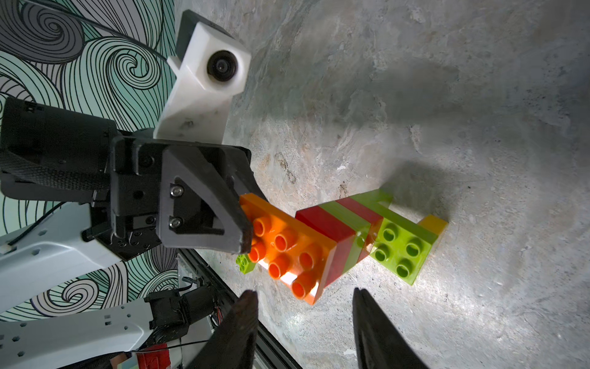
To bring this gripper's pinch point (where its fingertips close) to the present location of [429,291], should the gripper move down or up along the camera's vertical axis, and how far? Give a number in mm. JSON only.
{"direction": "down", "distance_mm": 38}

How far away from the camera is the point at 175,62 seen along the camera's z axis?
0.14m

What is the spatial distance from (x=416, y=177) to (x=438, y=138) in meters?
0.03

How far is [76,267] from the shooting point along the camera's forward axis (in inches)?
8.42

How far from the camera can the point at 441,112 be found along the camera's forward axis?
0.16 m

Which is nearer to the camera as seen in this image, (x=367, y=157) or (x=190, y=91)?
(x=190, y=91)

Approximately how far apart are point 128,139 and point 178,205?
52 millimetres

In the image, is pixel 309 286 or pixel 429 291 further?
pixel 429 291

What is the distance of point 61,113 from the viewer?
13.5 centimetres

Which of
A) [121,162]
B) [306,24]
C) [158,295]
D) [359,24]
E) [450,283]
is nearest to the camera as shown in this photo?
[121,162]

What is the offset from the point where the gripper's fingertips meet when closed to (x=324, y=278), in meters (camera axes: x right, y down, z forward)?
(0.011, -0.007, 0.005)

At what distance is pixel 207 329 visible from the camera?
48.8 centimetres

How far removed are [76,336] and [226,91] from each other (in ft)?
1.41

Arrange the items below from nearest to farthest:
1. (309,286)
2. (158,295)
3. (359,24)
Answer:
(309,286), (359,24), (158,295)

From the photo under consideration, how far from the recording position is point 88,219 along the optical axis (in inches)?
8.38

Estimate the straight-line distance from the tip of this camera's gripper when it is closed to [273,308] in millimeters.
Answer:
292

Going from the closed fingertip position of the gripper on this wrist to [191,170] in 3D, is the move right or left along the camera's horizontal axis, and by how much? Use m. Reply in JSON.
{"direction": "left", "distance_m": 0.065}

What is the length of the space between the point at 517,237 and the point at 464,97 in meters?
0.10

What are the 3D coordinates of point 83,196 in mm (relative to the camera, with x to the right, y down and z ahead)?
(-155, 10, 148)

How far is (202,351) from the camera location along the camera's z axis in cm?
6.3

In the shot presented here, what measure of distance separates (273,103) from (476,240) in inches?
10.49

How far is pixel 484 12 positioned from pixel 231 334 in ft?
0.75

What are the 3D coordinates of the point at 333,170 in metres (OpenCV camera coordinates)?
(0.037, -0.013, 0.238)

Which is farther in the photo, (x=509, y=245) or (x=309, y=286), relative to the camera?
(x=509, y=245)

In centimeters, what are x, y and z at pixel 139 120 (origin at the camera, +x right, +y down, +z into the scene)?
(-45.7, -16.2, 58.4)

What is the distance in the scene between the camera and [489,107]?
0.14 metres

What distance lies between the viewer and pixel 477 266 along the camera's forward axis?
0.516ft
